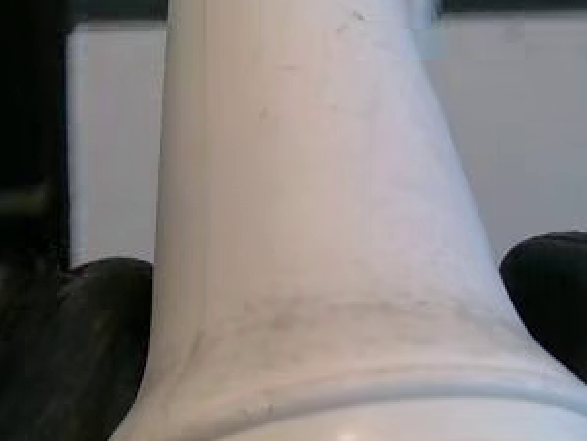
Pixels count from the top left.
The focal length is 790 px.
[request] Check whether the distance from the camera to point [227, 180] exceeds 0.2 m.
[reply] no
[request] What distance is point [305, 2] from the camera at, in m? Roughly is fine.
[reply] about 0.08 m
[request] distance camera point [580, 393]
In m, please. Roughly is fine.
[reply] about 0.06 m
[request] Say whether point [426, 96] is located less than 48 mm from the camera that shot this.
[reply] no
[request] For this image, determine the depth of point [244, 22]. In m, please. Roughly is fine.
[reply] about 0.08 m
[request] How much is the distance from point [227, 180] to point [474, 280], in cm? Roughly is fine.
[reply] about 2 cm
